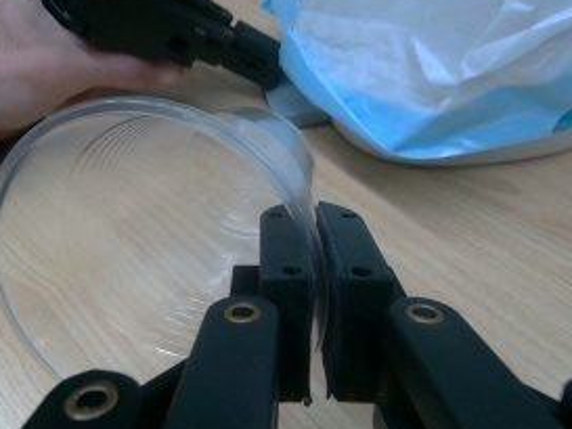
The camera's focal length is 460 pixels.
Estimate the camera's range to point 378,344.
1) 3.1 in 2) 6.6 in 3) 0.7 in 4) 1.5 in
1) 3.1 in

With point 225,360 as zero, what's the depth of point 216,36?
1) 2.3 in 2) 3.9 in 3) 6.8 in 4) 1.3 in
3) 6.8 in

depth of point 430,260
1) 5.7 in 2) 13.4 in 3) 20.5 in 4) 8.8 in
4) 8.8 in

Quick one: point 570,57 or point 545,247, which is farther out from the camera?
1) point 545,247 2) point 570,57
1) point 545,247

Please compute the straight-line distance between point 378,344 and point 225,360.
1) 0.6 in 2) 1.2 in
2) 1.2 in

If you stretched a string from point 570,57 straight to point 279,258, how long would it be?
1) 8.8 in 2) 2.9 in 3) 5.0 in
3) 5.0 in

